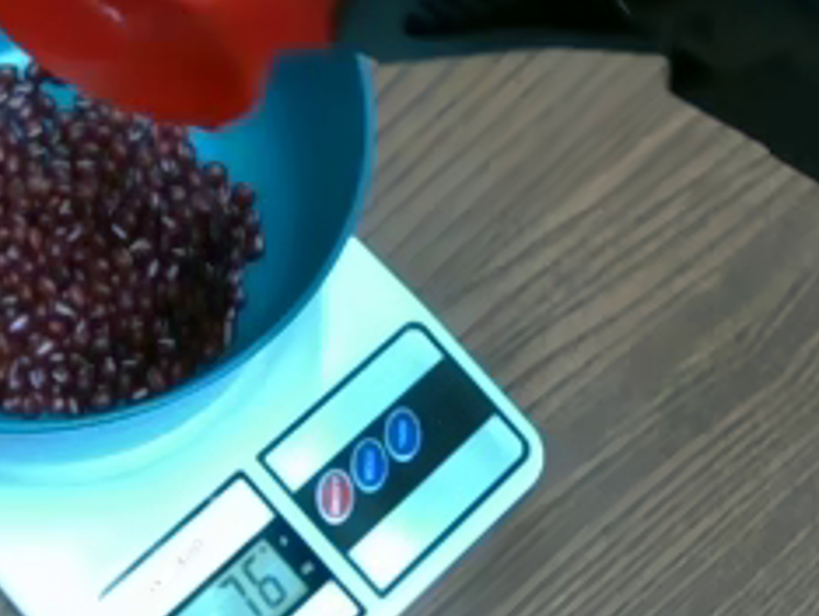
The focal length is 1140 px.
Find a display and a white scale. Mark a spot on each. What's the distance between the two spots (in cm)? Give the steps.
Display: at (253, 589), depth ≈ 32.9 cm
White scale: at (208, 537), depth ≈ 32.9 cm
Offset across the image ≈ 2.0 cm
Depth offset = 32.9 − 32.9 = 0.0 cm
Straight-line distance = √(offset across the image² + depth offset²) = √(2.0² + 0.0²) = 2.0 cm
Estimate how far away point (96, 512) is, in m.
0.326
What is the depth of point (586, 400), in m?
0.376
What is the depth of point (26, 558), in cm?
32.1
